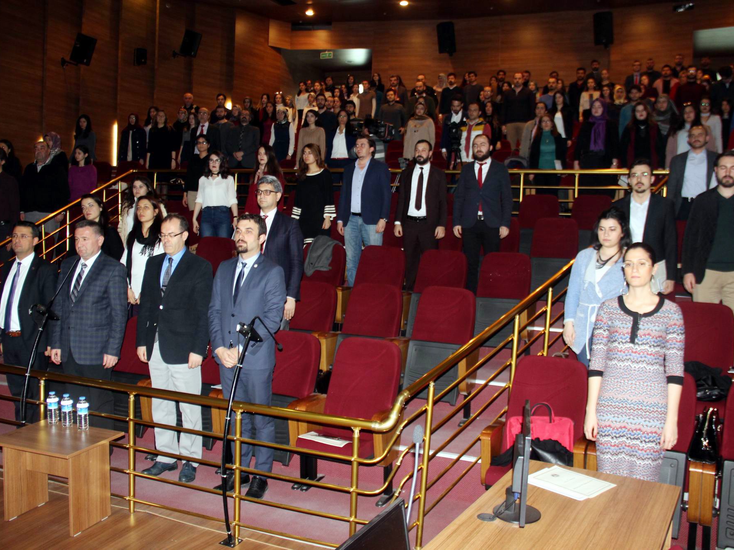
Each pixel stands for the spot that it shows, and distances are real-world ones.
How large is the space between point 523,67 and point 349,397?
41.1 ft

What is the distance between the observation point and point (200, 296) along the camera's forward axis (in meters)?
3.82

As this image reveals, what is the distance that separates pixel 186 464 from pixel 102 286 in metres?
1.18

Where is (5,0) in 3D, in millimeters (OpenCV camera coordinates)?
(-5363, -4086, 9686)

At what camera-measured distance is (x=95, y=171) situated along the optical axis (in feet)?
26.2

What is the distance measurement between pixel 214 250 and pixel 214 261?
0.15m

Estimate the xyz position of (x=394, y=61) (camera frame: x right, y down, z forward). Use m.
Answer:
(0.64, -5.05, 15.55)

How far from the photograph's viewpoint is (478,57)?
1485cm

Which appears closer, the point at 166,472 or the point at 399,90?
the point at 166,472

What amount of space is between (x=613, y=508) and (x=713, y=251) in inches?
110

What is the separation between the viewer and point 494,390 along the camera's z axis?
14.6ft

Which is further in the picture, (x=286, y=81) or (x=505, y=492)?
(x=286, y=81)

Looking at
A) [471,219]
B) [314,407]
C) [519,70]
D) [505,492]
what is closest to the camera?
[505,492]

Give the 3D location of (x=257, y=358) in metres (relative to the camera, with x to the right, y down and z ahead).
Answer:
(-0.58, 0.44, 3.48)

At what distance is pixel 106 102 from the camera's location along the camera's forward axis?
11730mm

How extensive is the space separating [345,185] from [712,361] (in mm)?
3103

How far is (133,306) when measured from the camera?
5.19m

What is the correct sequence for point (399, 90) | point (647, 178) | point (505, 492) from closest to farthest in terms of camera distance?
point (505, 492)
point (647, 178)
point (399, 90)

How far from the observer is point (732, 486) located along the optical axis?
9.26 feet

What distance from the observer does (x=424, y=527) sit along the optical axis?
3140 millimetres

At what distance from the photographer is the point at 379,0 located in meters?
13.7

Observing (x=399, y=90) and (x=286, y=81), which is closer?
(x=399, y=90)

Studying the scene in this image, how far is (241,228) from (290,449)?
134 cm
